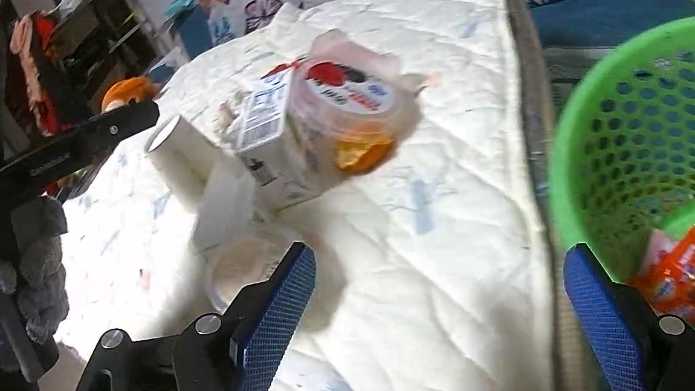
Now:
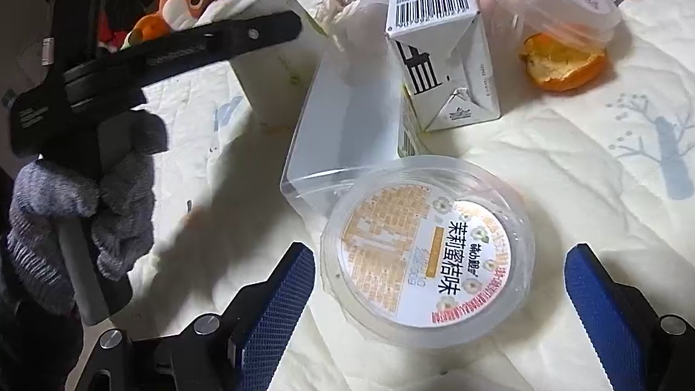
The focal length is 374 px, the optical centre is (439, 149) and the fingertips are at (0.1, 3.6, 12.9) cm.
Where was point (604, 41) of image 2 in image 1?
[387, 131]
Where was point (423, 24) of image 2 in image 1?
[254, 145]
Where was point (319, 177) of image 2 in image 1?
[208, 242]
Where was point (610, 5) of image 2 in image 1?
[398, 99]
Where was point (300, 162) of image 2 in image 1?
[198, 234]
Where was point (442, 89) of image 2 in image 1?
[278, 181]
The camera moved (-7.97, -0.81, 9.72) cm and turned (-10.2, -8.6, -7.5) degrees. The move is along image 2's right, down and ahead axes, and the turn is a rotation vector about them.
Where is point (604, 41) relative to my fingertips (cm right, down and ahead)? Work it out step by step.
In image 1: (387, 131)
Lens distortion: too large to triangulate
Depth ≈ 17.1 cm
Right of the camera ≈ 8.4 cm
Down from the camera ≈ -5.5 cm
Offset = (right, down, depth) - fingertips = (8.4, -5.5, 17.1) - (0.1, 3.6, 12.9) = (8.3, -9.1, 4.2) cm
Is that point where the fingertips would close? no
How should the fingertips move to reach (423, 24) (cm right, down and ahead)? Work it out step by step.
In image 1: (254, 145)
Lens distortion: too large to triangulate
Depth ≈ 14.6 cm
Right of the camera ≈ -0.6 cm
Down from the camera ≈ -5.1 cm
Offset = (right, down, depth) - fingertips = (-0.6, -5.1, 14.6) - (0.1, 3.6, 12.9) = (-0.7, -8.7, 1.7) cm
Is that point where the fingertips would close? no
